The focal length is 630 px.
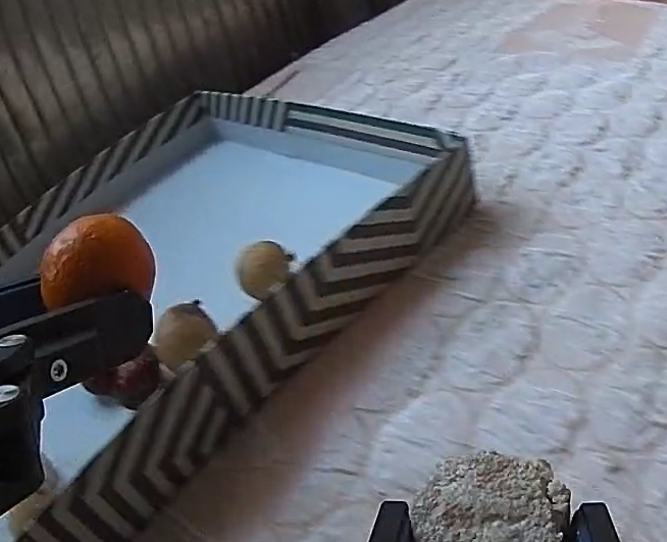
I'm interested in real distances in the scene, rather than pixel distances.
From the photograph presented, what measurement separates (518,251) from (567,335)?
52 mm

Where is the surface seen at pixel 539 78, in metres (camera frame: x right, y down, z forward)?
(0.128, -0.130, 0.384)

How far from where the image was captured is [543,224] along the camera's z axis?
260mm

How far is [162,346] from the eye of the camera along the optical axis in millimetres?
231

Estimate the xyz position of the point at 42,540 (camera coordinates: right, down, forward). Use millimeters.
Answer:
(-94, 76, 166)

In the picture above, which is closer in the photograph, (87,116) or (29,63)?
(29,63)

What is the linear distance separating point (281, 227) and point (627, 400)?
18.5 centimetres

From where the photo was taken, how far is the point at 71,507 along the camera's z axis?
172mm

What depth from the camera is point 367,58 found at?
1.604 feet

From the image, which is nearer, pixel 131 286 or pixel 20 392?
pixel 20 392

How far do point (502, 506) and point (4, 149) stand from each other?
0.495 m

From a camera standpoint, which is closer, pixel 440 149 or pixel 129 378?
pixel 129 378

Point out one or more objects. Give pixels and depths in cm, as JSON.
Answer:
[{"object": "rough beige fruit", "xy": [493, 528], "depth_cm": 10.2}]

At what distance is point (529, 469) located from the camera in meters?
0.107

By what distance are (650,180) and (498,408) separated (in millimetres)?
151

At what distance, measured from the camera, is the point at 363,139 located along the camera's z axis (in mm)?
310

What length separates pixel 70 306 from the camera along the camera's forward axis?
0.496 feet

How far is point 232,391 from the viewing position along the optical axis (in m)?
0.209
